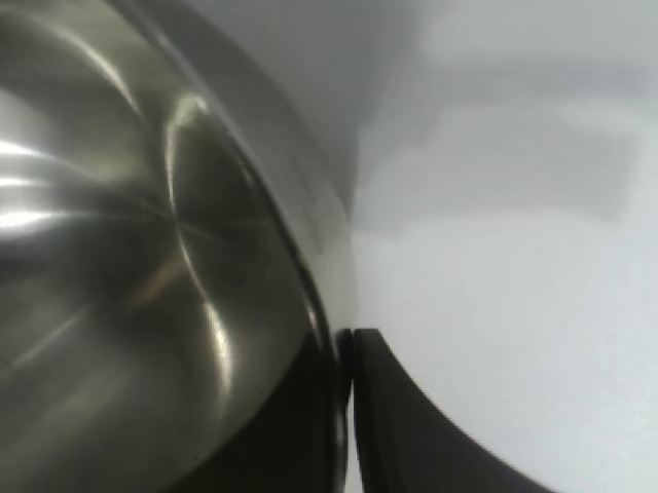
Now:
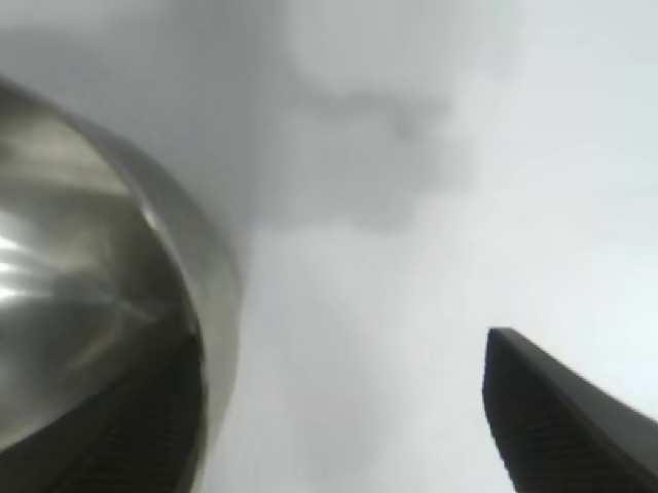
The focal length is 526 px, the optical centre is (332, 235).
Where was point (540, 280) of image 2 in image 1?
[458, 101]
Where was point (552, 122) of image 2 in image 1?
out of view
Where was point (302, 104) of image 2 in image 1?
out of view
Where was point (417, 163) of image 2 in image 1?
out of view
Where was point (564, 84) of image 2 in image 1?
out of view
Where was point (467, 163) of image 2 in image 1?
out of view
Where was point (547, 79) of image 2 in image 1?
out of view
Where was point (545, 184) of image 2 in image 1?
out of view
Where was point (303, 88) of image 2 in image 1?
out of view
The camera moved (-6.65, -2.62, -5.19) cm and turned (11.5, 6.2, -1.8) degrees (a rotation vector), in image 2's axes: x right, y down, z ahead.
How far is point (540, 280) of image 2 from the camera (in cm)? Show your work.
In image 1: (458, 101)
Lens distortion: small
Corrected for the turn = (458, 101) rotated by (-11.5, -6.2, 1.8) degrees = (399, 214)
Shift in x = 399 − 540 = -141 px
Pixels from centre = 399 − 332 = 67 px
Depth = (focal length × move right − pixels from centre × move ahead) ÷ shift = (526 × (-6.65) − 67 × (-5.19)) ÷ (-141) = (-3497.9 − (-347.73)) ÷ (-141) = -3150.17 ÷ (-141) = 22.3 cm
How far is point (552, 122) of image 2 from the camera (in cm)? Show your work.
In image 1: out of view, so can't triangulate
Depth ≈ 21.5 cm
